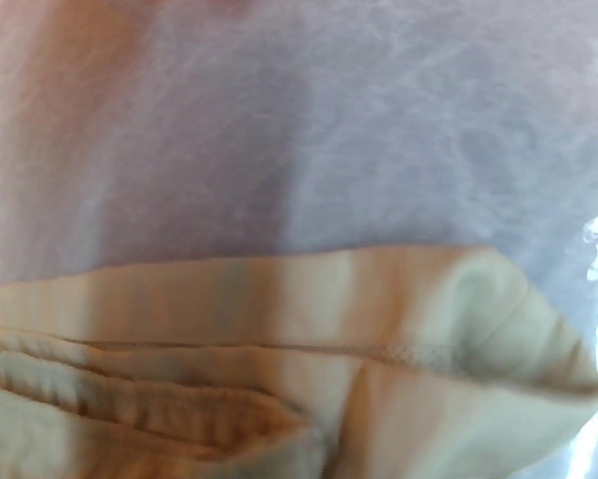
1. Need depth of pixel x=410, y=99 from the camera.
A) 9.5 centimetres
B) 4.9 centimetres
A
2. Less than 13 centimetres from the camera: is that where pixel x=544, y=215 is?
A) Yes
B) No
A
3. In this picture, how far from the camera is pixel x=331, y=265?
A) 4.6 centimetres
B) 9.3 centimetres
B
4. Who's closer to the camera, pixel x=562, y=124 or pixel x=7, y=150?
A) pixel x=562, y=124
B) pixel x=7, y=150
A
